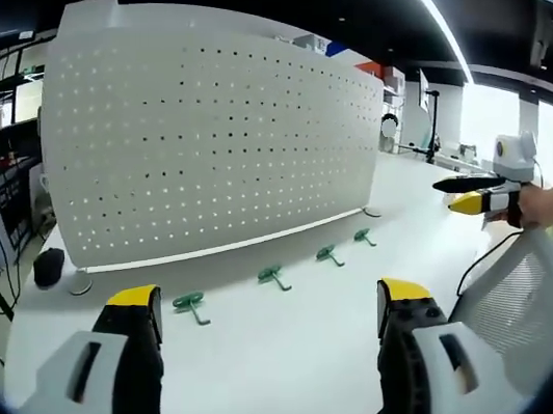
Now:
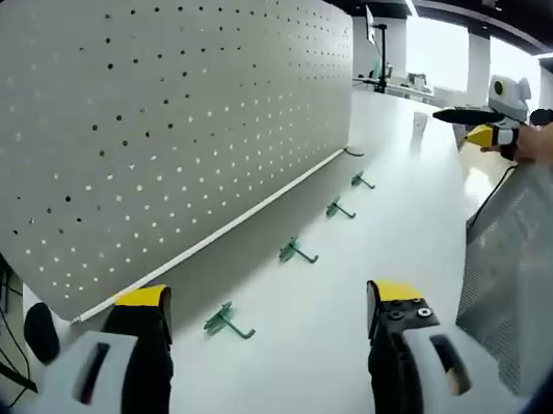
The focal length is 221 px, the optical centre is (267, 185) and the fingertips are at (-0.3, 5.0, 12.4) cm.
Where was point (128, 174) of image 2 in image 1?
[161, 178]
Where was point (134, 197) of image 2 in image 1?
[160, 196]
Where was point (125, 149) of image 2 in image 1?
[164, 159]
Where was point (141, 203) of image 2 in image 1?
[164, 202]
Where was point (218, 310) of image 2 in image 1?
[188, 294]
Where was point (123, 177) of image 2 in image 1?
[156, 179]
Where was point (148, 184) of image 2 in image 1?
[173, 190]
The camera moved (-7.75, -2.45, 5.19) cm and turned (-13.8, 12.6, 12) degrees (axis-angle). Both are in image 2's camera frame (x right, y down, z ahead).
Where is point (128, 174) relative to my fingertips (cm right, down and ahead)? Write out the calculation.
Match in image 1: (161, 178)
Lens distortion: too large to triangulate
Estimated depth ≈ 19.2 cm
Right of the camera ≈ -14.1 cm
Down from the camera ≈ -1.0 cm
From the fingertips = (right, down, depth) − fingertips = (-14.1, -1.0, 19.2) − (-0.3, 5.0, 12.4) = (-13.8, -6.0, 6.8) cm
If I closed now, would that point be between the fingertips? no
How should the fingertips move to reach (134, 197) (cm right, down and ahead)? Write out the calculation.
Match in image 1: (160, 196)
Lens distortion: too large to triangulate
Estimated depth ≈ 20.5 cm
Right of the camera ≈ -14.2 cm
Down from the camera ≈ 1.4 cm
From the fingertips = (right, down, depth) − fingertips = (-14.2, 1.4, 20.5) − (-0.3, 5.0, 12.4) = (-13.9, -3.6, 8.1) cm
If I closed now, would that point be between the fingertips? no
